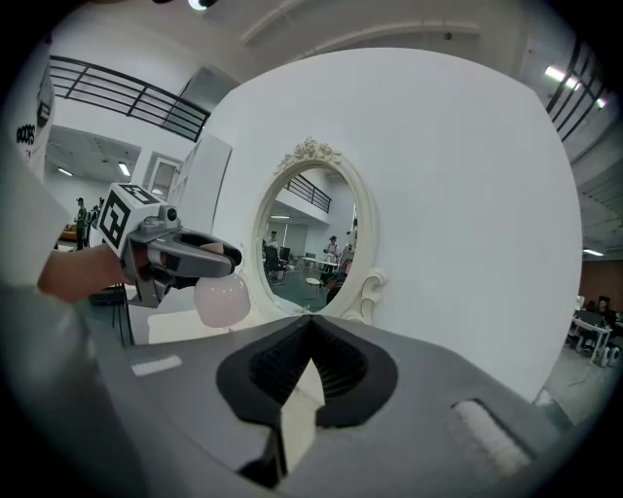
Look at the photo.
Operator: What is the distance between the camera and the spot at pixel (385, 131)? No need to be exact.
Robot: The spot at pixel (385, 131) appears at a camera distance of 0.37 m.
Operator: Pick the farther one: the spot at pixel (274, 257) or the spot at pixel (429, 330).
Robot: Looking at the spot at pixel (274, 257) and the spot at pixel (429, 330), the one further back is the spot at pixel (274, 257).
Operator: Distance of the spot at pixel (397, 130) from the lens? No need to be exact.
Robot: The range from the camera to the spot at pixel (397, 130) is 0.35 m.
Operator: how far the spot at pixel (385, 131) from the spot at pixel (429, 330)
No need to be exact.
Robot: As the crow flies, the spot at pixel (385, 131) to the spot at pixel (429, 330) is 0.59 m.
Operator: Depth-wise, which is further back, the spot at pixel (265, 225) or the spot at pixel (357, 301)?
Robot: Between the spot at pixel (265, 225) and the spot at pixel (357, 301), the object deeper in the scene is the spot at pixel (265, 225).
